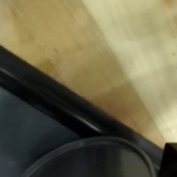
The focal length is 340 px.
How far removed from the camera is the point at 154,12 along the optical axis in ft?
0.51

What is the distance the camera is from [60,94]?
176 mm

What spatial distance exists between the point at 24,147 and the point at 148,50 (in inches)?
3.35

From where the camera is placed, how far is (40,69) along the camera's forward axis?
0.561 ft

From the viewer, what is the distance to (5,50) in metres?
0.16

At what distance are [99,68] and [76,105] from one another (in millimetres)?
23

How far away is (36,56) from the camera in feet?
0.55

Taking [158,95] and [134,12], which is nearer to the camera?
[134,12]

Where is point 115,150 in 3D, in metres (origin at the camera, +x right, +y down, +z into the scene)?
(0.013, 0.032, 0.180)

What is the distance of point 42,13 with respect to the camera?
15.5cm

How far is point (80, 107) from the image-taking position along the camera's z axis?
0.18m

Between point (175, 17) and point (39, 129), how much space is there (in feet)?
0.28

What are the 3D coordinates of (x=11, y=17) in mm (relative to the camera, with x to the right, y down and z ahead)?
(-35, -33, 156)

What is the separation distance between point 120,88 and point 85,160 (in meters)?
0.04

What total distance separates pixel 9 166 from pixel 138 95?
0.281 feet

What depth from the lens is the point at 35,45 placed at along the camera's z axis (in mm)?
164

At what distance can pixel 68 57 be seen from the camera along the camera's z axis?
6.59 inches

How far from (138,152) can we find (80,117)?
3.3cm

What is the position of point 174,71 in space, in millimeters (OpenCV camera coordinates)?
(38, -7, 172)
